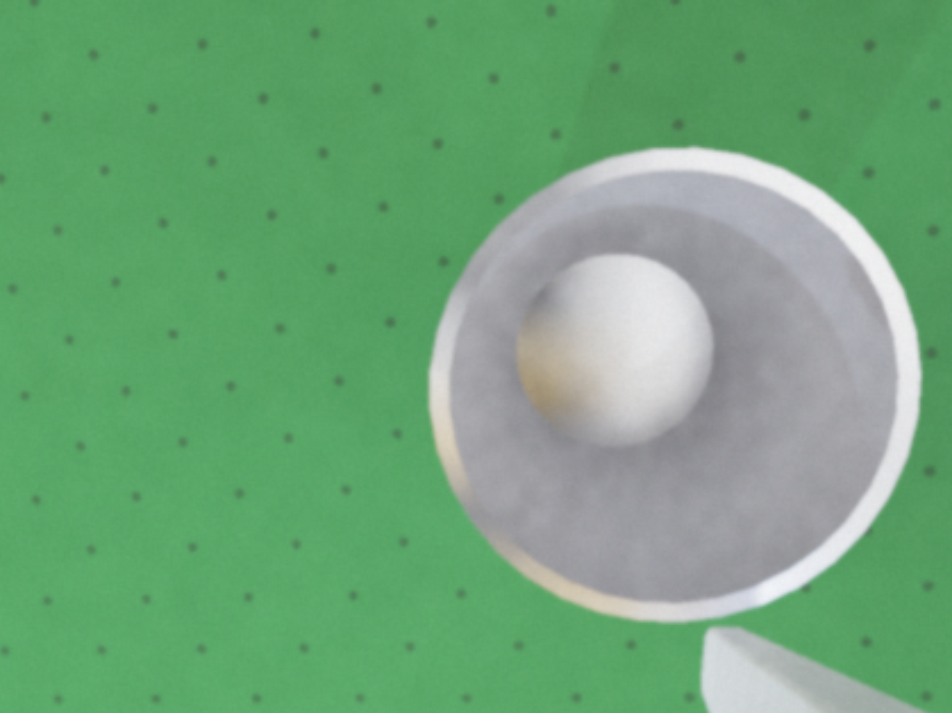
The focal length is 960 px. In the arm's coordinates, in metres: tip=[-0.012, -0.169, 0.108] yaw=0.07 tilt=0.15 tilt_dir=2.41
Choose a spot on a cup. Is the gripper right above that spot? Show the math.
Cup: pixel (675, 384)
Where the gripper would land: (416, 486)
Offset right in the image ≈ 0.064 m
Offset up in the image ≈ 0.029 m
Image right, in the arm's axes = (cos(yaw), sin(yaw)) = (cos(0.07), sin(0.07)) = (0.998, 0.070)
Image up, in the arm's axes = (-sin(yaw), cos(yaw)) = (-0.070, 0.998)
Move = offset right · image right + offset up · image up = 0.064 · (0.998, 0.070) + 0.029 · (-0.070, 0.998) = (0.062, 0.033) m
Goal = tip + move = (-0.012, -0.169) + (0.062, 0.033) = (0.050, -0.136) m
Distance to move = √(0.062² + 0.033²) = 0.070 m
Lined up (within 0.02 m)? 0.070 ≥ 0.02, so no
